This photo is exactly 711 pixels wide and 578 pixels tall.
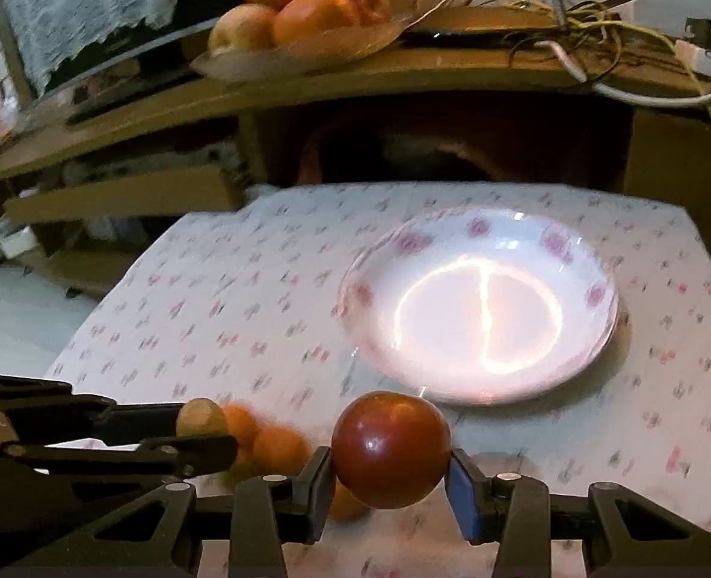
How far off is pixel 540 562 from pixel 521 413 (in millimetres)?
190

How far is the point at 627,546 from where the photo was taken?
0.174 ft

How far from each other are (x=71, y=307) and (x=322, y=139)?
2.565 ft

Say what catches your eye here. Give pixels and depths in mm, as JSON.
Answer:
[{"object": "wooden desk", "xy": [450, 77], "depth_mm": 364}, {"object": "cherry-print tablecloth", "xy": [246, 312], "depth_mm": 354}, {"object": "dark red apple", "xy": [391, 448], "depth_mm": 117}]

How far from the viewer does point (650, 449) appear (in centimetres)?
19.0

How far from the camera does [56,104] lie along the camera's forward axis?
920mm

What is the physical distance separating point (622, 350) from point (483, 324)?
9.5 cm

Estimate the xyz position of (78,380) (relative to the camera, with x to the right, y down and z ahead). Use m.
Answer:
(-0.245, 0.070, 0.331)

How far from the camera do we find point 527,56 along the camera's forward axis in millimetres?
374

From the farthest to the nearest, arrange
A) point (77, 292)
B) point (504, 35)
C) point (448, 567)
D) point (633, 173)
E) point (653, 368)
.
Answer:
1. point (77, 292)
2. point (504, 35)
3. point (633, 173)
4. point (653, 368)
5. point (448, 567)

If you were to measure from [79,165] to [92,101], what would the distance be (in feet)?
1.168

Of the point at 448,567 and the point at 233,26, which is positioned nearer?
the point at 448,567

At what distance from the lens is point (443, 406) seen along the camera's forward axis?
24.9cm

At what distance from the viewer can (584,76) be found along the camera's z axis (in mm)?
315

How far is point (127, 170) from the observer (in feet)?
1.930

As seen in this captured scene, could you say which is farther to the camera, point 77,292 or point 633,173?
point 77,292

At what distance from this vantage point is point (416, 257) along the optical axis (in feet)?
1.098

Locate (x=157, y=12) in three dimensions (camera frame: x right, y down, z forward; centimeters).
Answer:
(-32.4, -45.6, 56.9)
